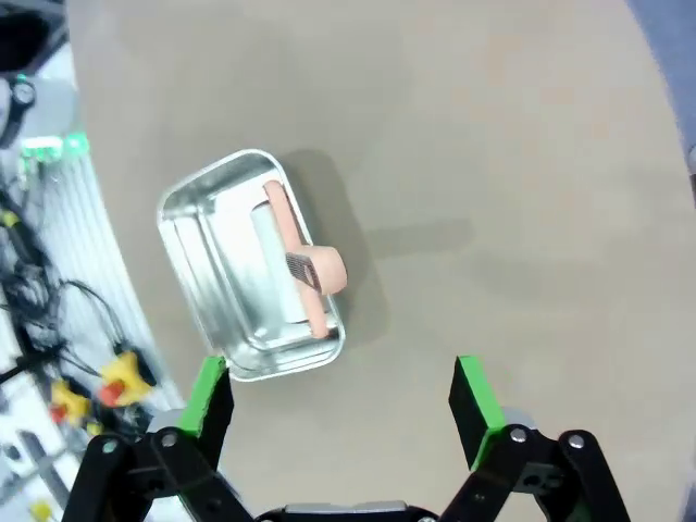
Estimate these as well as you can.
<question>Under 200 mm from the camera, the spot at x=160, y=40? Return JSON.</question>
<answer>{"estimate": false}</answer>
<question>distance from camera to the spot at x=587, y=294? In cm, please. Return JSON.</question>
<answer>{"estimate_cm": 31.7}</answer>
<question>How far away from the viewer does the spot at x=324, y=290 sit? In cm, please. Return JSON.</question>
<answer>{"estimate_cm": 19.7}</answer>
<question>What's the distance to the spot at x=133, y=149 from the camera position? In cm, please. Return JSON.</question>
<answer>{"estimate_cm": 38.0}</answer>
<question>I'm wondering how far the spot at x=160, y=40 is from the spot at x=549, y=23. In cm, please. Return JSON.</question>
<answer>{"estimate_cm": 39.5}</answer>
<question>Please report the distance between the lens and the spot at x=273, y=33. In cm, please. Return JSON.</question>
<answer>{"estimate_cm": 32.6}</answer>
